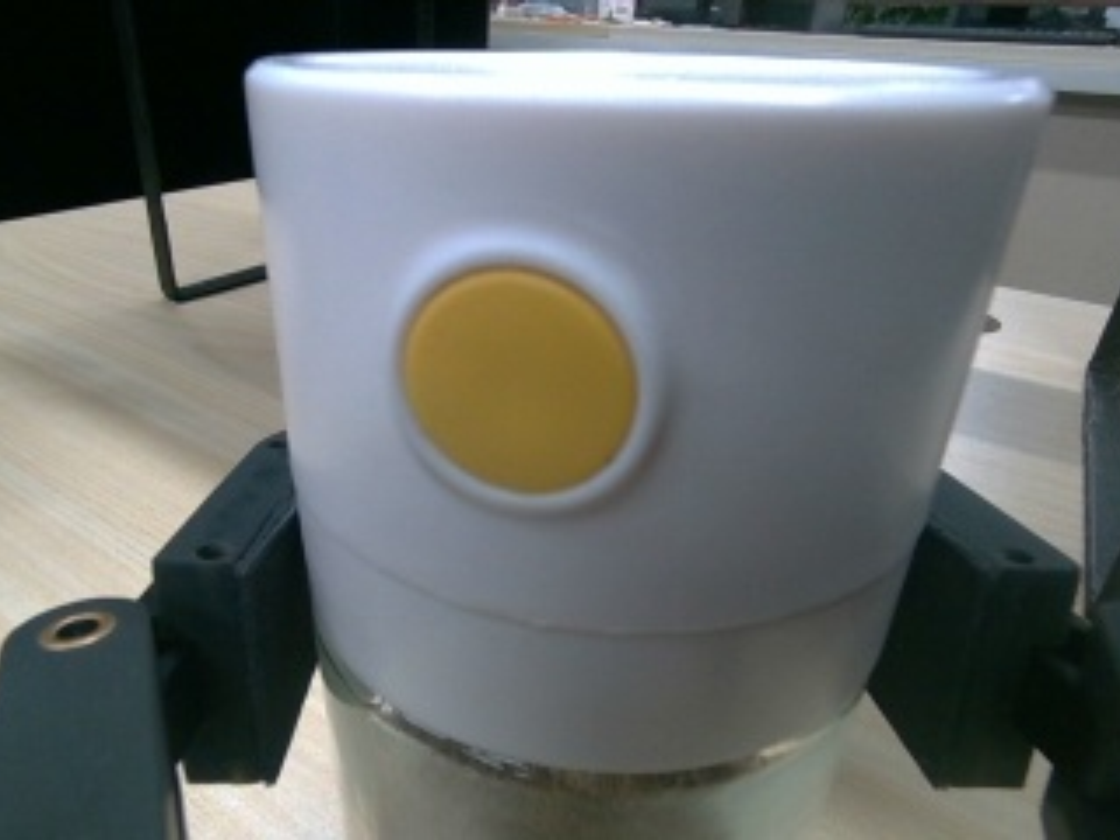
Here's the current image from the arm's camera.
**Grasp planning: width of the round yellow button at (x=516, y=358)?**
1.7 centimetres

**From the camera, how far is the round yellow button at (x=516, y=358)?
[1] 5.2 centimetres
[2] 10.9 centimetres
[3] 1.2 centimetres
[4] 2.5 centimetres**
1

